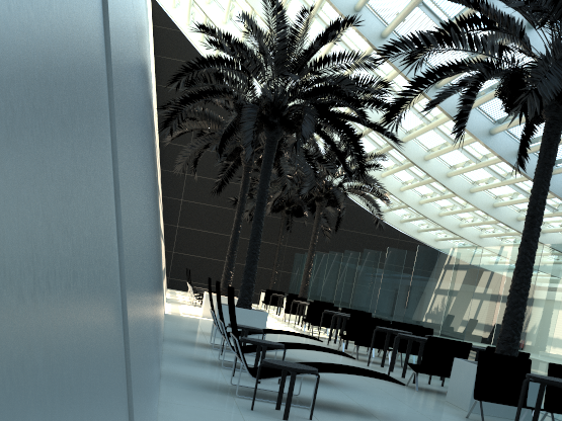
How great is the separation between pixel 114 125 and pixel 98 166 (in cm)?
80

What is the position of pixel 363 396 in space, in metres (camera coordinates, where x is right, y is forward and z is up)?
(1.10, 11.55, -2.43)

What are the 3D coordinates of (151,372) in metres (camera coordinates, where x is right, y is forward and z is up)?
(-0.94, 6.29, -1.16)

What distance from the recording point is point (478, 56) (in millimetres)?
21382

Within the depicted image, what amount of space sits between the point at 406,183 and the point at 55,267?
3593 cm

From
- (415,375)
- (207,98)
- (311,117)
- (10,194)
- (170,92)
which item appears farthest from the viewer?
(170,92)

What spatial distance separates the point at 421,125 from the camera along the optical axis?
29341 mm

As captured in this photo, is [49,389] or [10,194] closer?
[10,194]

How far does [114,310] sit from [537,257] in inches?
513

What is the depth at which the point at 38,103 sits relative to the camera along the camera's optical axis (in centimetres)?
145

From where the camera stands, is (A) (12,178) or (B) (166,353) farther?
(B) (166,353)

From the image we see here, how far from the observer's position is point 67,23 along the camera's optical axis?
2023mm

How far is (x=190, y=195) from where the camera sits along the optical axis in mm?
42407

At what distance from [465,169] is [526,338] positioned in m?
14.7

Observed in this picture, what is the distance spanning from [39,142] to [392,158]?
3285cm

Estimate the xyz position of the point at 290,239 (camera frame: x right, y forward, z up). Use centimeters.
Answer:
(43, 4291, -140)

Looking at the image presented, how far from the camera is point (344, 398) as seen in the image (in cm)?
1096

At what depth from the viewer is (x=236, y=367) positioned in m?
12.2

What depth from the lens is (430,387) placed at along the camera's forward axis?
1469 cm

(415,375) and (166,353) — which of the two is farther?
(415,375)

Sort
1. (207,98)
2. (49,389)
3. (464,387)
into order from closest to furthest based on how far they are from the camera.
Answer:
(49,389)
(464,387)
(207,98)

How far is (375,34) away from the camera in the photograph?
24534 mm

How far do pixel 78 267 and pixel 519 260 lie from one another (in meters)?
11.4
